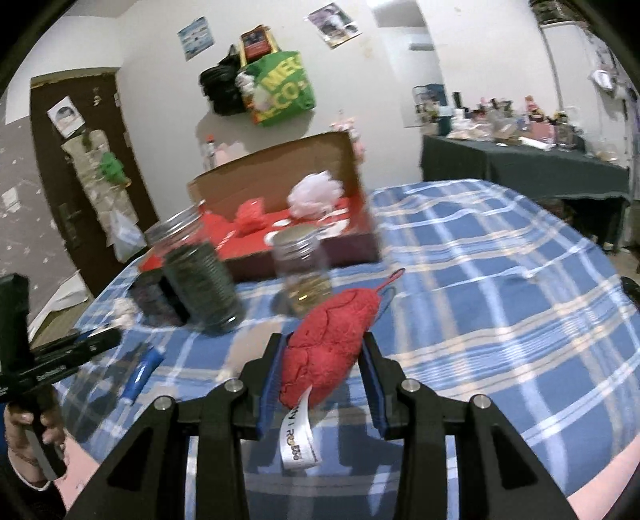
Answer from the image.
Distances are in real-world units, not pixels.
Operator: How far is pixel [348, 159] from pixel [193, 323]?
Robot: 390 mm
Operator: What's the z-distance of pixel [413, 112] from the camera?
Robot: 1039 mm
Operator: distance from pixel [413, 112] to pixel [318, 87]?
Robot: 529 mm
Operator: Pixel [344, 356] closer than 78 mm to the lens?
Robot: no
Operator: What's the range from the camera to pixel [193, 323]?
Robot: 261 mm
